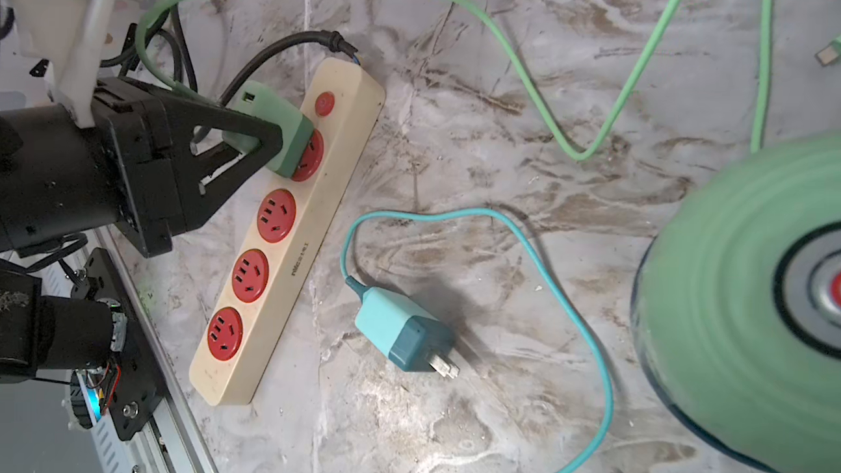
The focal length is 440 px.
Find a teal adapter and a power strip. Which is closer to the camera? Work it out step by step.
Teal adapter: pixel (405, 332), depth: about 22.9 cm
Power strip: pixel (345, 96), depth: about 29.6 cm
Comparison: 22.9 < 29.6
Closer to the camera: teal adapter
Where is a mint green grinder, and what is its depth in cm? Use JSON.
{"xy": [834, 283], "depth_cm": 9.5}
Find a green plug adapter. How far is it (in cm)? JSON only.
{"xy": [258, 102], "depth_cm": 29.0}
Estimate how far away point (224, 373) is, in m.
0.318
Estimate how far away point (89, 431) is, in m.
0.444
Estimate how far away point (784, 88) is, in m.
0.195
